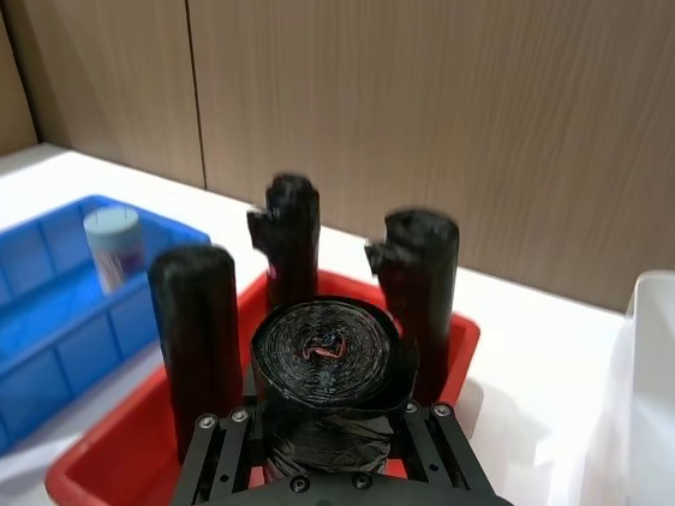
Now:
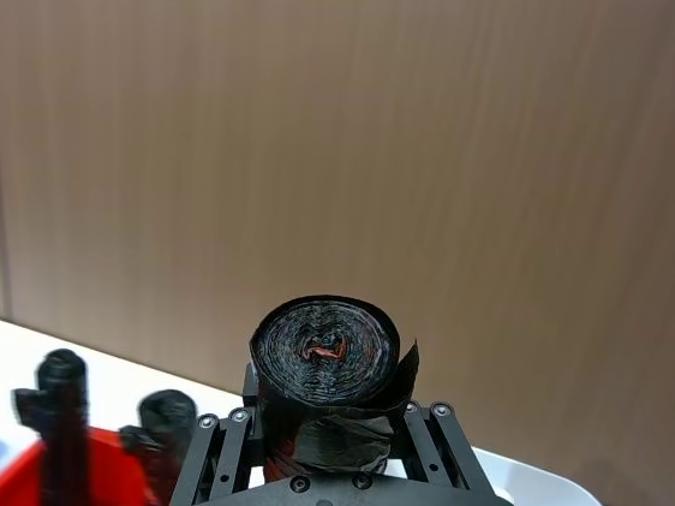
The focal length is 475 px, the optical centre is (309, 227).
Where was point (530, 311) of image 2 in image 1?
out of view
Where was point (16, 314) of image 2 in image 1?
[211, 183]
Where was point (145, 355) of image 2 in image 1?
[340, 220]
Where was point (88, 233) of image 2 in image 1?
[282, 90]
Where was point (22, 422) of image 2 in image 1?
[253, 244]
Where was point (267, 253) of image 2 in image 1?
[489, 90]
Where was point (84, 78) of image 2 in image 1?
out of view
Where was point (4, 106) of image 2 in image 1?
out of view
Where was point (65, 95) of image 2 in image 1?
out of view
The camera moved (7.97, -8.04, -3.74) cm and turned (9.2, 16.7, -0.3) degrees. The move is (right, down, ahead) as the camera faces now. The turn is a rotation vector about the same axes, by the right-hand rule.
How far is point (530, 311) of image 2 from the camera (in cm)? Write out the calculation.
Same point in image 1: out of view, so can't triangulate
Estimated depth ≈ 46.6 cm
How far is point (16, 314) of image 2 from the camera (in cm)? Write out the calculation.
Same point in image 1: (211, 183)
Lens distortion: small
Corrected for the turn = (211, 183) rotated by (-9.2, -16.7, 0.3) degrees = (53, 258)
Disparity in y = 258 - 314 = -56 px
Pixels from centre = 258 - 227 = 31 px
Depth = (focal length × move down - pixels from centre × move ahead) / disparity = (475 × (-8.04) - 31 × (-3.74)) / (-56) = (-3819 - (-115.94)) / (-56) = -3703.06 / (-56) = 66.1 cm
